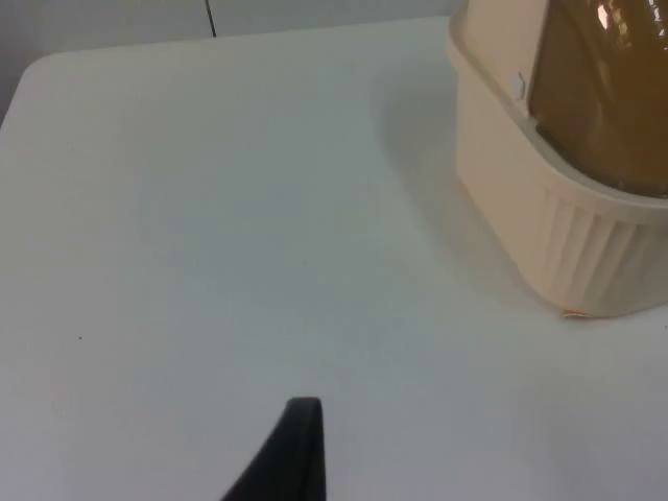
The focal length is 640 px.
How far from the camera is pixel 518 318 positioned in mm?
459

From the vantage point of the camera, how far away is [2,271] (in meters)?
0.52

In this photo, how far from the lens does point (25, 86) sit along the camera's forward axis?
2.292 feet

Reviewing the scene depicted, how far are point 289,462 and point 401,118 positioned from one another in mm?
561

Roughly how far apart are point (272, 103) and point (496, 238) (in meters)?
0.28

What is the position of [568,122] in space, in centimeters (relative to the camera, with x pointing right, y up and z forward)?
(13.6, 8.3, 38.2)

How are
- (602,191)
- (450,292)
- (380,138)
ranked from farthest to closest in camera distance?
(380,138)
(450,292)
(602,191)

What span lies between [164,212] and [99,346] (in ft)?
0.45

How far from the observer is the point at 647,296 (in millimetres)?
442

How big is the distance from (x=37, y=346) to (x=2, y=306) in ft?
0.18

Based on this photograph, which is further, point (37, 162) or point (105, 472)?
point (37, 162)

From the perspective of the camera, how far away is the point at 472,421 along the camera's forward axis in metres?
0.41

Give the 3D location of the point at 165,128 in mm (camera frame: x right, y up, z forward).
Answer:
(-170, 131, 632)

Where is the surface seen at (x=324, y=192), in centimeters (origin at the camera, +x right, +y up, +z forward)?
(-1.2, 6.1, 55.9)

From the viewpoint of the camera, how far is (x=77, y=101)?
673mm

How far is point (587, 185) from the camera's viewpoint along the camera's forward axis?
36.3 cm

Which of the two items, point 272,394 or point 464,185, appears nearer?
point 272,394

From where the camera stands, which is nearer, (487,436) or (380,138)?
(487,436)

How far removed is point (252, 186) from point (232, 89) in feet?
0.52

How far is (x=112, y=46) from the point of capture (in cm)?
74.6

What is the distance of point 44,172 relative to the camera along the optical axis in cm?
59.8

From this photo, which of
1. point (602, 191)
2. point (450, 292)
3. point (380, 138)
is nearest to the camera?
point (602, 191)

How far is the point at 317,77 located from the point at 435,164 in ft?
0.60
